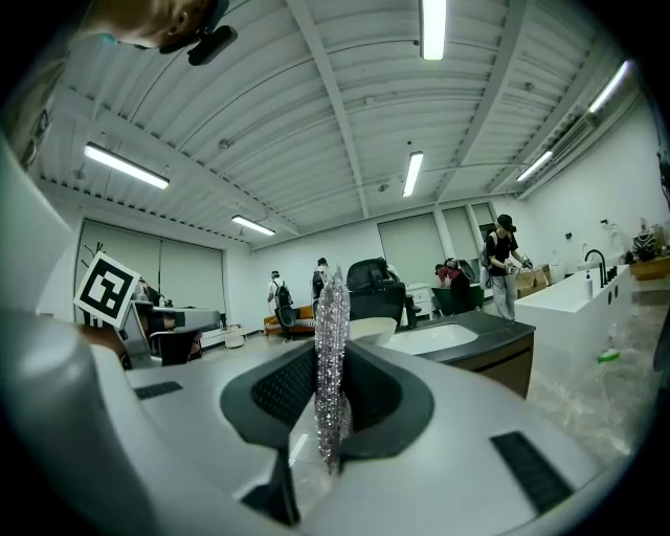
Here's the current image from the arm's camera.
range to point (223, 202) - 8 ft
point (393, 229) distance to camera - 13 ft
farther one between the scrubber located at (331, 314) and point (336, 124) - point (336, 124)
